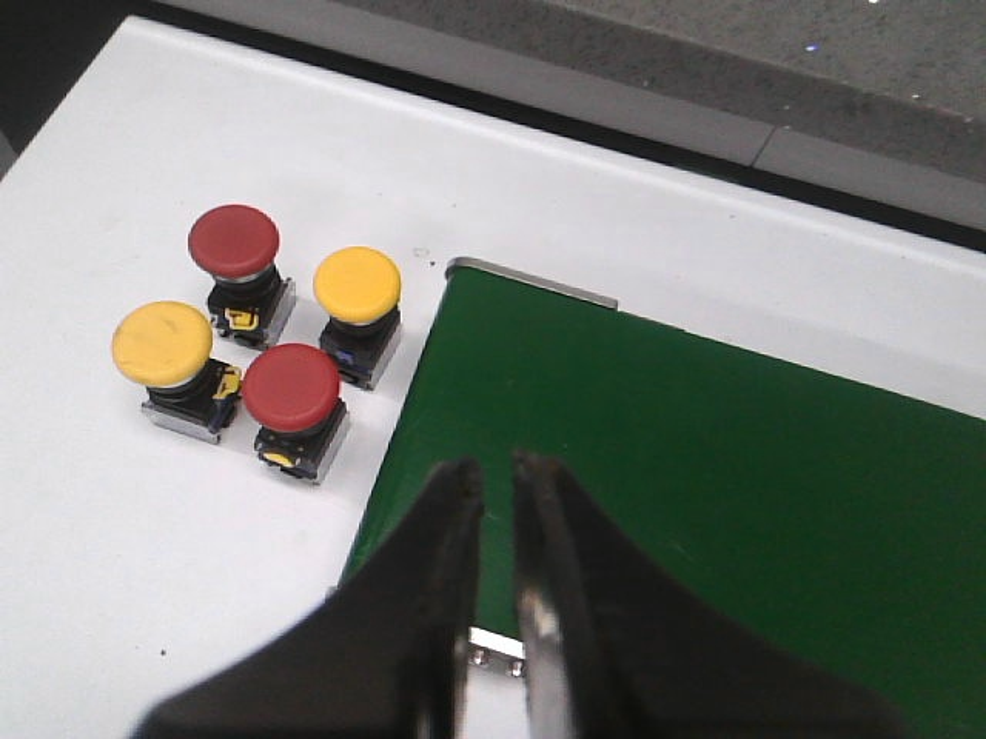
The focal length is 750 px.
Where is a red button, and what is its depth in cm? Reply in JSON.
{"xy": [293, 381], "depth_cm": 30.1}
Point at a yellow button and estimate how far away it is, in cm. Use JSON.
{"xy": [162, 342], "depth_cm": 30.2}
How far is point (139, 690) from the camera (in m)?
0.311
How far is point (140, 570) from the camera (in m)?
0.331
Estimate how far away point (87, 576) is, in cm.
32.7
